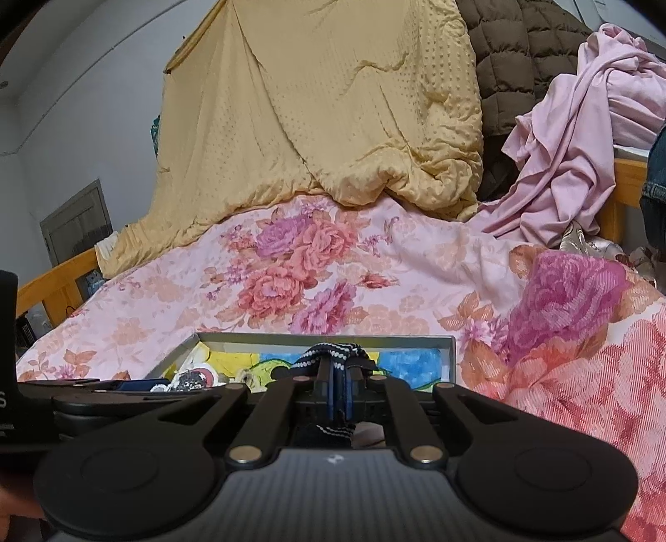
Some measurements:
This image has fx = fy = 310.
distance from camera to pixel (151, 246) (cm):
74.6
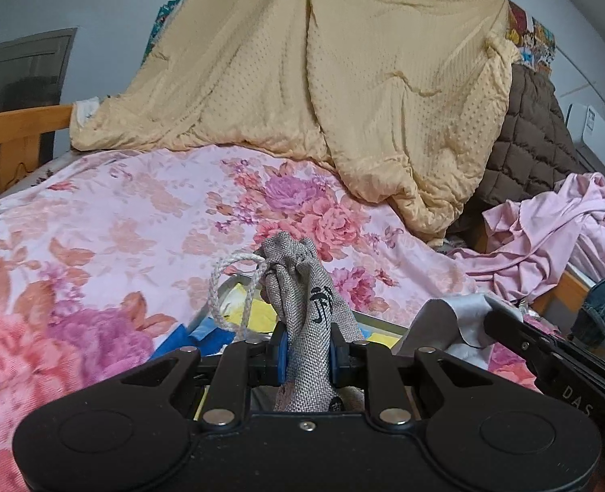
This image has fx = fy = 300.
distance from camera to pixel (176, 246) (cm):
44.0
